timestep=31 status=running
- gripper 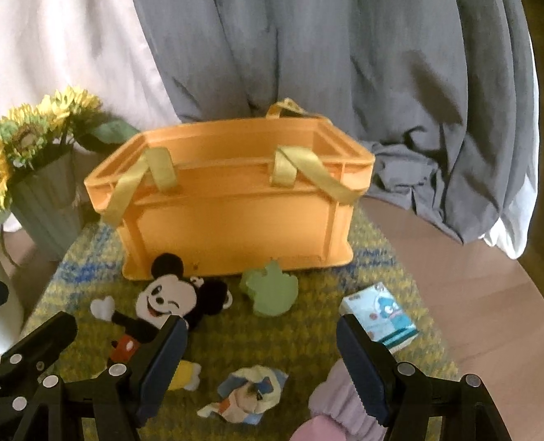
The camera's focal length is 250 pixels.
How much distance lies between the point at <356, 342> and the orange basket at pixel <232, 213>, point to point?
The distance is about 18.5 centimetres.

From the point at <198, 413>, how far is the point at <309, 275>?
I get 19.6 centimetres.

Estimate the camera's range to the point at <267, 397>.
14.6 centimetres from the camera.

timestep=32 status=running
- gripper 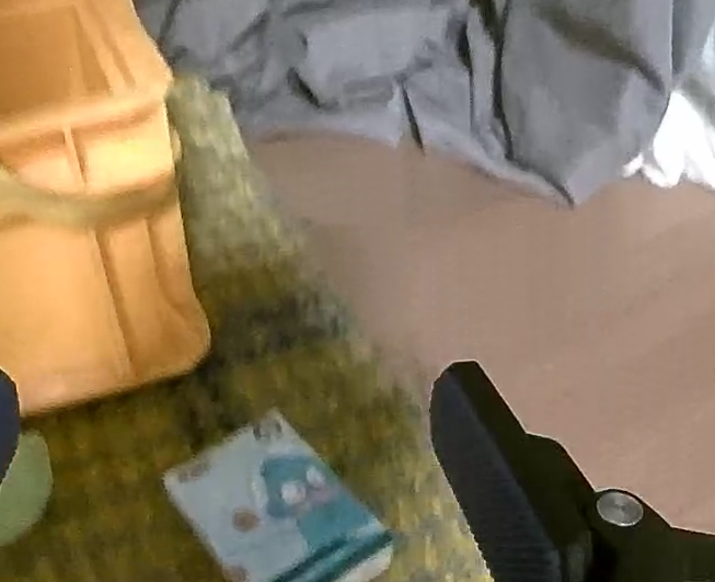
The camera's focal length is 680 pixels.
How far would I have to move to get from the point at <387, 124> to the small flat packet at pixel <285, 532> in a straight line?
Looks like 30.3 centimetres.

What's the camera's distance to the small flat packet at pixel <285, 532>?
Depth: 21.7 centimetres.

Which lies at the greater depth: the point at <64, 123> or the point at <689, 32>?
The point at <689, 32>, by depth.

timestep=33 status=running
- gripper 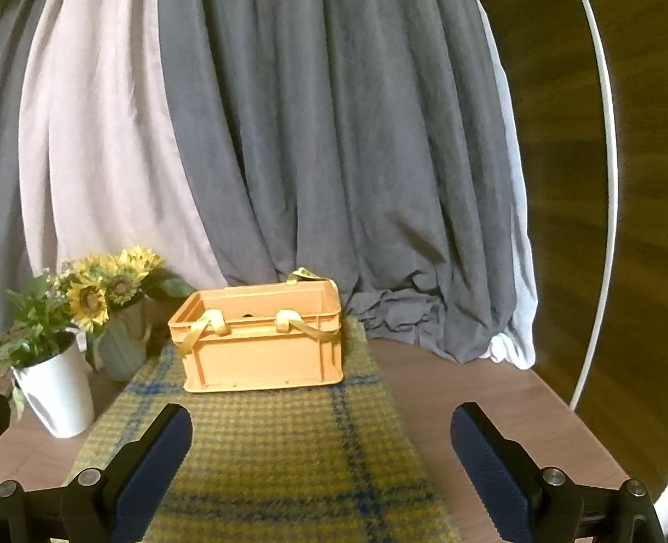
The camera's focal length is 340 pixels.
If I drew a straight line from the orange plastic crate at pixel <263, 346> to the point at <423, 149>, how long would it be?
Roughly 45.5 centimetres in a straight line.

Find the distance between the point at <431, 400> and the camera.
Around 51.3 centimetres.

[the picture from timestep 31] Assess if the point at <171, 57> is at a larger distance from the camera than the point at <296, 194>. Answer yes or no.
Yes

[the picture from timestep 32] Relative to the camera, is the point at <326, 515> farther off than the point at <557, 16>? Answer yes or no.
No

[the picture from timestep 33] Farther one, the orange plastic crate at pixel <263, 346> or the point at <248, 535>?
The orange plastic crate at pixel <263, 346>.

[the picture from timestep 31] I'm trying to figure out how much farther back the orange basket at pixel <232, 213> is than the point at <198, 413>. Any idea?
The orange basket at pixel <232, 213> is farther by 10.2 centimetres.

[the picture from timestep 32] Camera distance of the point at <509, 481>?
I'd estimate 8.8 centimetres.

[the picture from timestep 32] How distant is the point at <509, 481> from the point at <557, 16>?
Approximately 35.5 centimetres.

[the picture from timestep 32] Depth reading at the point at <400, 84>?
Looks like 44.4 centimetres.

